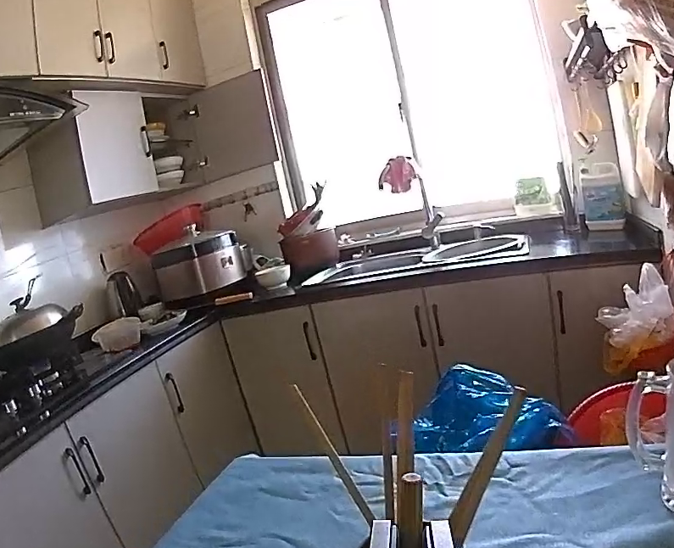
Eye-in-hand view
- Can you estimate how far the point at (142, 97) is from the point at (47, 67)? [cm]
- About 60.1 centimetres.
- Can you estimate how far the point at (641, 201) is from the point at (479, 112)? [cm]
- About 76.8 centimetres.
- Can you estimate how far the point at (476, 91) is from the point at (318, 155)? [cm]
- About 71.9 centimetres.
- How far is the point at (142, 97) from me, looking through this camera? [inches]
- About 77.5 inches.
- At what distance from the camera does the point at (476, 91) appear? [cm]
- About 195.5 centimetres.
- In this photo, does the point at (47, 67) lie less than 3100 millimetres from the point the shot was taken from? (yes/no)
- Yes.
